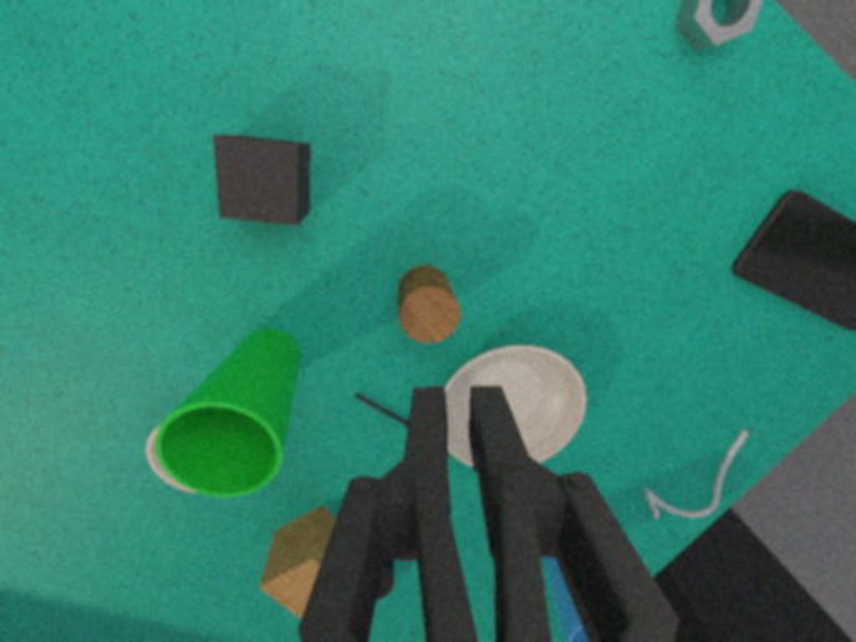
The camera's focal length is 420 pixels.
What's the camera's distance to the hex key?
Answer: 36.5 cm
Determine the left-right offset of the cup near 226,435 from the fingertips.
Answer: 14.3 cm left
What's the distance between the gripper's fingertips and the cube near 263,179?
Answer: 18.5 cm
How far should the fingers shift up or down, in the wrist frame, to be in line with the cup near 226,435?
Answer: 10.6 cm down
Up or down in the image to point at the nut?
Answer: Up
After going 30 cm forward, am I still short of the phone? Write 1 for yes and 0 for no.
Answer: 0
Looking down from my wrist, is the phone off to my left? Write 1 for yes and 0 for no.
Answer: 0
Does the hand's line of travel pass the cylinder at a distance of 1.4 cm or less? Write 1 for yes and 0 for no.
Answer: 0
